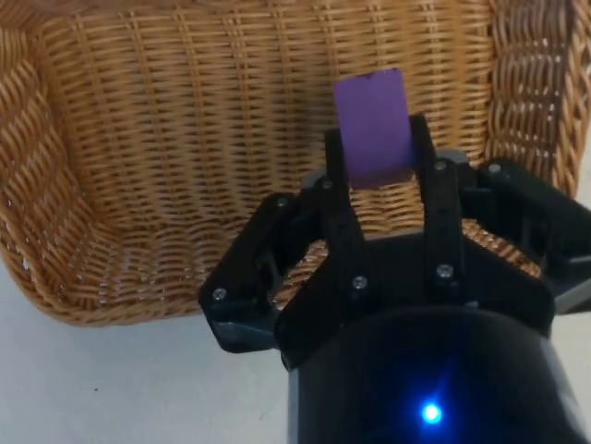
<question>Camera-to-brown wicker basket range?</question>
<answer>31.5 cm.</answer>
